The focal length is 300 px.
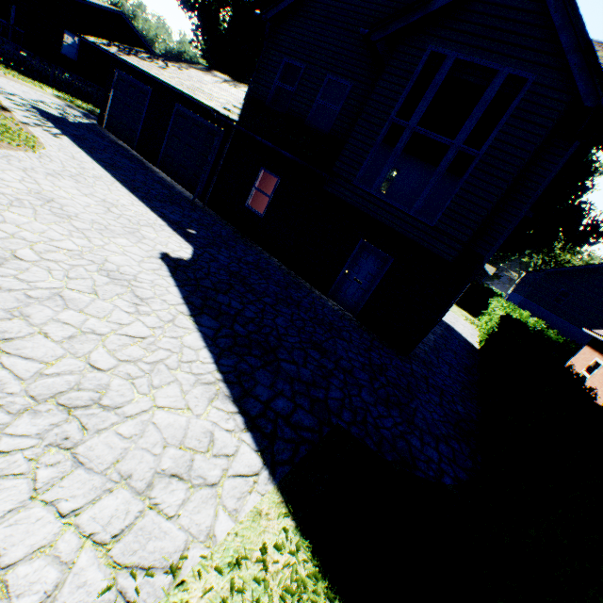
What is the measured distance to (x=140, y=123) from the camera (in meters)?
14.9

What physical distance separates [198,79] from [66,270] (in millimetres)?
13987

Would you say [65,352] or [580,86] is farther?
[580,86]

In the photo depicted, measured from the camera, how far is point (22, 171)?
7.14 metres

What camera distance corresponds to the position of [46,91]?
57.1 ft

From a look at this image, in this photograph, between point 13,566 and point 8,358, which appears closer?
point 13,566

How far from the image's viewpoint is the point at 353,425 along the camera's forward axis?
5.08 m

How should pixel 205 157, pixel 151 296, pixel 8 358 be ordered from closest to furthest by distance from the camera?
pixel 8 358 → pixel 151 296 → pixel 205 157

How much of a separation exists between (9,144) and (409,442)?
12229 millimetres

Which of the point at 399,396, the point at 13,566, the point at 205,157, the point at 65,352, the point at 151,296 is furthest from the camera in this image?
the point at 205,157

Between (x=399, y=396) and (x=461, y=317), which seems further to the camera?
(x=461, y=317)

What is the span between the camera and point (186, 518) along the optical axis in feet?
8.98

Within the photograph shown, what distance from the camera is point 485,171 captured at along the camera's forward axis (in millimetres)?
6824

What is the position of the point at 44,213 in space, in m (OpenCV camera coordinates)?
(-5.12, -1.76, 6.02)

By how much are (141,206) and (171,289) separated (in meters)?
4.64

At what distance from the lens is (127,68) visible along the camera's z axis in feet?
49.5

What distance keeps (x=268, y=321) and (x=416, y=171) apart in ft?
51.7

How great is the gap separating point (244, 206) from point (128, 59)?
346 inches

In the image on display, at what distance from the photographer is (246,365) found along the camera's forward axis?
16.6 ft

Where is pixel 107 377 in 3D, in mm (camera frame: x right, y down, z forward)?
(-2298, 900, 3578)

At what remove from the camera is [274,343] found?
6.10 m

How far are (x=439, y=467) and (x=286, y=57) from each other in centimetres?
1288

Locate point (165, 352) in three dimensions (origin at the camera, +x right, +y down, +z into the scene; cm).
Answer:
(-198, 75, 438)
